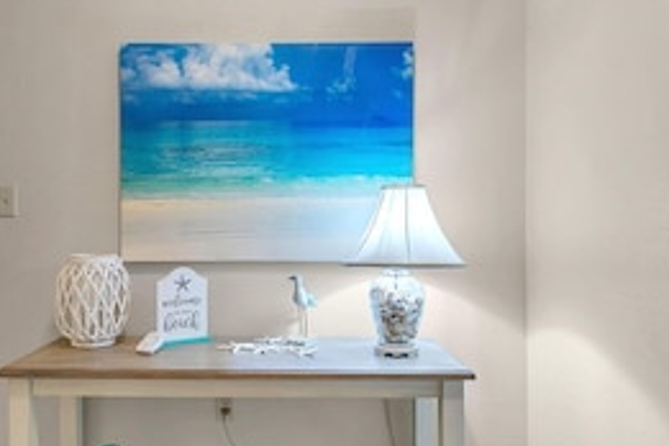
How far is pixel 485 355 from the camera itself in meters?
2.31

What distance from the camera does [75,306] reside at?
1.97 meters

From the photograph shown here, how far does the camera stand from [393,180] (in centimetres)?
228

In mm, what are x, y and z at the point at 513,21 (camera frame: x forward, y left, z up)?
(2367, -577, 653)

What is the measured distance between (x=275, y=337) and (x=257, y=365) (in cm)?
46

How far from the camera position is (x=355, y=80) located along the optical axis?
229cm

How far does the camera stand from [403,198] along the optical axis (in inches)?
79.7

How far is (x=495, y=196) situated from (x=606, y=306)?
64cm

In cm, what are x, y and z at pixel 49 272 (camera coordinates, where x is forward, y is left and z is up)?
(224, 97, -17)

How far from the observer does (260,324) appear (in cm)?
228

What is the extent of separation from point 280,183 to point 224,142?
0.75 feet

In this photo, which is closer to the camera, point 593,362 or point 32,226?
point 593,362

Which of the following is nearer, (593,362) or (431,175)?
(593,362)

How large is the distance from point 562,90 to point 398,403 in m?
1.09

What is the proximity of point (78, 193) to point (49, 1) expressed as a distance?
651 mm

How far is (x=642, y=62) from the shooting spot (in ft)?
5.42

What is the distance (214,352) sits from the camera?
6.53 feet

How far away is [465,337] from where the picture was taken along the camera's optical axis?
2307 millimetres

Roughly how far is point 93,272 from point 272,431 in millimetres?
798

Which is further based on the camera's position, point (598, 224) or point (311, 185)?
point (311, 185)

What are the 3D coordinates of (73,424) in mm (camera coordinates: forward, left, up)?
(2084, 839, -645)
